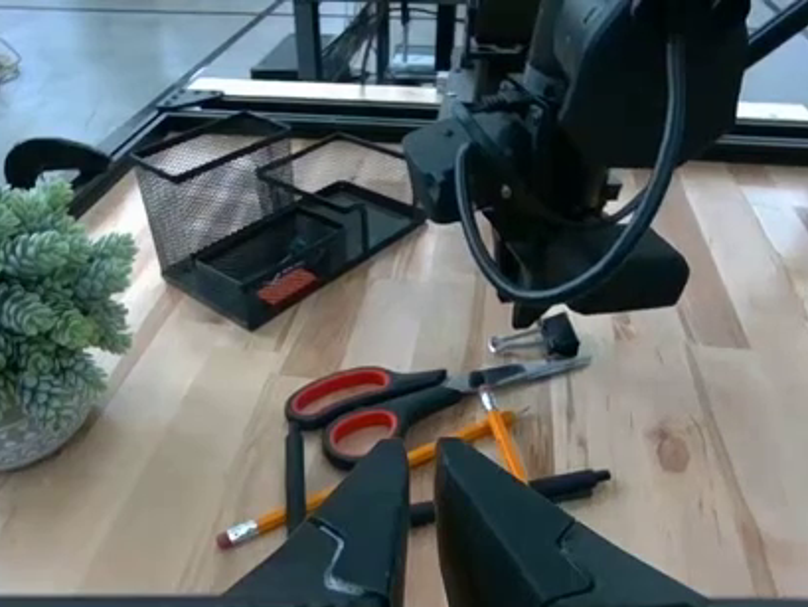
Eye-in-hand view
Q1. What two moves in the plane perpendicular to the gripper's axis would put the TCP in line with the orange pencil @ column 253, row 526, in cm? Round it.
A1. Left 7 cm and down 13 cm.

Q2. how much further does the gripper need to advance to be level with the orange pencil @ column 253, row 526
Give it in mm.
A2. Around 172 mm.

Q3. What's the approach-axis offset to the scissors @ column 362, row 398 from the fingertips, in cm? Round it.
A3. Around 25 cm.

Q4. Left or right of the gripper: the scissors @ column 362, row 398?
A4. Left.

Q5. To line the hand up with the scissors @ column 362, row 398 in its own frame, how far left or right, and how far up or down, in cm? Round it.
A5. Left 2 cm and down 9 cm.

